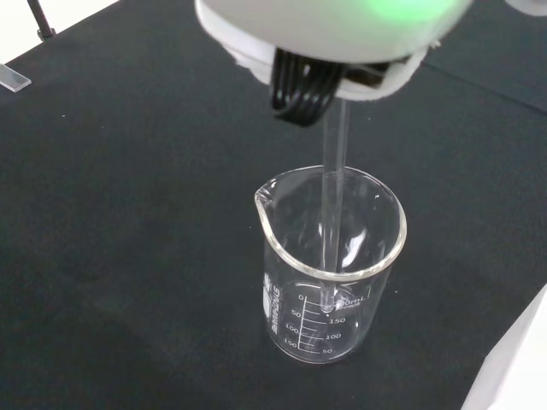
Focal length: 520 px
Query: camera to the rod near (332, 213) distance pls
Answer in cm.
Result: 27.9 cm from the camera.
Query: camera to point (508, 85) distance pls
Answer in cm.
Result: 46.7 cm from the camera.
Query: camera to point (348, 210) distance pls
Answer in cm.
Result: 27.4 cm from the camera.
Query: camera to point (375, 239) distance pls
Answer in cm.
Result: 26.2 cm from the camera.
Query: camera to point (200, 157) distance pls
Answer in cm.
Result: 40.0 cm from the camera.
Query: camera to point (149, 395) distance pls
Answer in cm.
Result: 28.2 cm from the camera.
